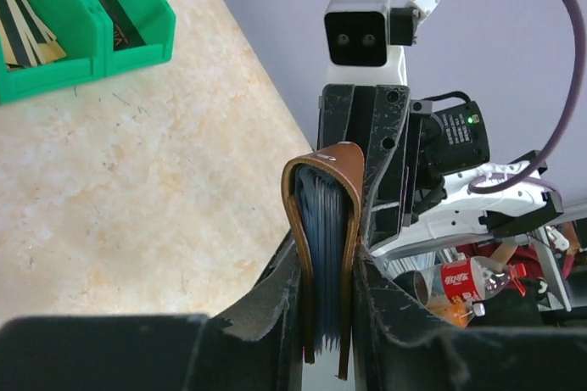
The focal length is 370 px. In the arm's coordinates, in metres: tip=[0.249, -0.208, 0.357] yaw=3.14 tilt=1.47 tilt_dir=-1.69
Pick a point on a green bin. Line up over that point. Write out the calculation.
Green bin: pixel (66, 63)
Spot straight below the gripper: (37, 347)
Offset right in the picture ≈ -0.087 m, after correcting for the viewing angle (in raw pixels, the point is right of the landing spot)
Offset up in the picture ≈ 0.272 m
Picture right, in the arm's axes = (cos(yaw), sin(yaw)) = (cos(3.14), sin(3.14)) = (-1.000, 0.002)
Picture up, in the arm's axes = (-sin(yaw), cos(yaw)) = (-0.002, -1.000)
Move = offset right × picture right + offset up × picture up = -0.087 × (-1.000, 0.002) + 0.272 × (-0.002, -1.000) = (0.086, -0.272) m
Target = tip + move = (0.249, -0.208) + (0.086, -0.272) = (0.335, -0.480) m
Length of the move = √(0.086² + (-0.272)²) = 0.285 m
Lined up to begin with (within 0.02 m)? 0.285 ≥ 0.02, so no
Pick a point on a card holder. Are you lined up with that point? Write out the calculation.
Card holder: pixel (348, 170)
Spot straight below the gripper: (37, 347)
Offset right in the picture ≈ -0.028 m, after correcting for the viewing angle (in raw pixels, the point is right of the landing spot)
Offset up in the picture ≈ 0.009 m
Picture right, in the arm's axes = (cos(yaw), sin(yaw)) = (cos(3.14), sin(3.14)) = (-1.000, 0.002)
Picture up, in the arm's axes = (-sin(yaw), cos(yaw)) = (-0.002, -1.000)
Move = offset right × picture right + offset up × picture up = -0.028 × (-1.000, 0.002) + 0.009 × (-0.002, -1.000) = (0.028, -0.009) m
Target = tip + move = (0.249, -0.208) + (0.028, -0.009) = (0.277, -0.217) m
Length of the move = √(0.028² + (-0.009)²) = 0.029 m
Lined up (within 0.02 m)? 0.029 ≥ 0.02, so no
